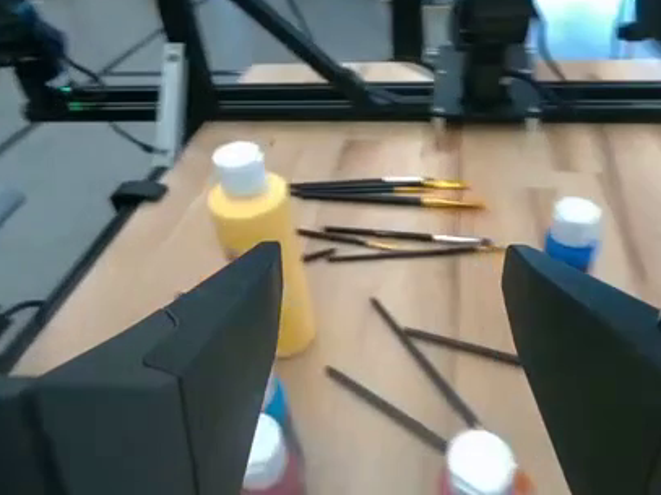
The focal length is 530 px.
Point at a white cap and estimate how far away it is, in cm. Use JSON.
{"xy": [479, 456], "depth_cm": 21.7}
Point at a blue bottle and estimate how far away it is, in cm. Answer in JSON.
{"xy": [574, 234], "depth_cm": 33.5}
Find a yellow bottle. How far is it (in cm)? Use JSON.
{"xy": [249, 200], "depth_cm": 31.0}
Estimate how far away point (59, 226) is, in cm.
188.9
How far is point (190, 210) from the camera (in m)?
0.54
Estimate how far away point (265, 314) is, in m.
0.09
